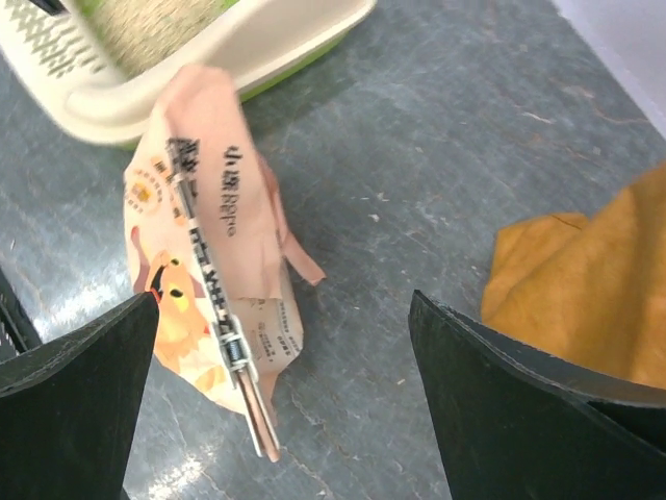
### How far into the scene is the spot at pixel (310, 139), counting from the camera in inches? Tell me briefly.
The spot at pixel (310, 139) sits about 19.4 in away.

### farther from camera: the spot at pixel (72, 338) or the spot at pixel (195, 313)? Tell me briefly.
The spot at pixel (195, 313) is the more distant one.

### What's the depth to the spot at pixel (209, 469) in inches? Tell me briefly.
16.2 in or so.

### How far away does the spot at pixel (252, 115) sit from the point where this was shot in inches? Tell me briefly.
Looks like 19.2 in.

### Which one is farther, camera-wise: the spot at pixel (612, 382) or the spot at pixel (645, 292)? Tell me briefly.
Farther: the spot at pixel (645, 292)

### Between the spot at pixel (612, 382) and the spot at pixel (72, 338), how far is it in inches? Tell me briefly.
About 4.4 in, straight-line.

